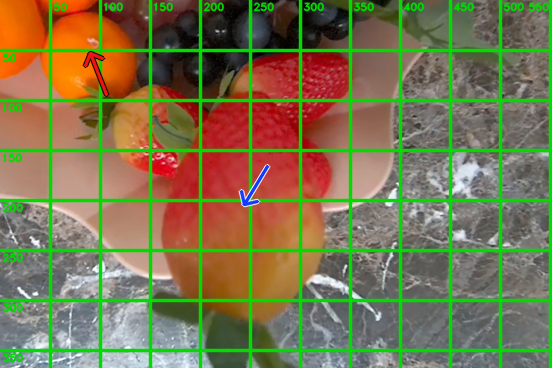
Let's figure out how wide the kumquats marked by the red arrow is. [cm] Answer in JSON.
{"value_cm": 4.2}
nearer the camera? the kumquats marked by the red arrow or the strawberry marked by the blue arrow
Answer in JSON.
{"value": "strawberry"}
